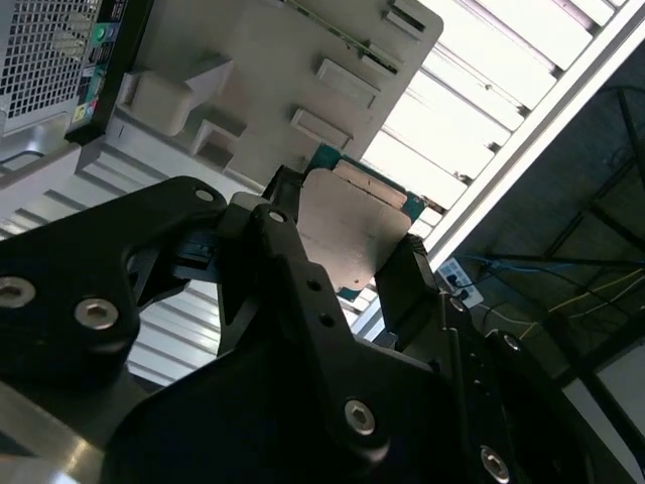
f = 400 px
Operator: Which has the larger depth value, the spot at column 560, row 185 or the spot at column 99, row 19? Answer in a sentence.
Robot: Of the spot at column 560, row 185 and the spot at column 99, row 19, the more remote from the camera is the spot at column 560, row 185.
Operator: How far is the spot at column 560, row 185 located from the spot at column 99, row 19 in inches? Answer in a sentence.
Robot: The distance from the spot at column 560, row 185 to the spot at column 99, row 19 is 51.9 inches.
Operator: Estimate the camera's range to the spot at column 640, row 387. (in inches) Answer in a sentence.
Robot: The spot at column 640, row 387 appears at a camera distance of 45.3 inches.
Operator: Need depth of the spot at column 354, row 307 from the camera. (in inches) Answer in a sentence.
Robot: The image puts the spot at column 354, row 307 at a depth of 18.9 inches.
Operator: How far away does the spot at column 623, row 242 sit from the point where this was shot in inches? Answer in a sentence.
Robot: Along the camera's viewing axis, the spot at column 623, row 242 is 50.9 inches out.
Operator: What's the camera depth reading for the spot at column 60, row 410 in inches? Answer in a sentence.
Robot: The image puts the spot at column 60, row 410 at a depth of 2.1 inches.
Operator: How far apart are the spot at column 640, row 387 and the spot at column 60, row 410 in real space, point to point in inches? Answer in a sentence.
Robot: The spot at column 640, row 387 and the spot at column 60, row 410 are 59.7 inches apart.
Operator: What depth would a depth sensor at the camera report for the spot at column 194, row 461 in inches? Answer in a sentence.
Robot: From where the picture was taken, the spot at column 194, row 461 is about 2.1 inches away.
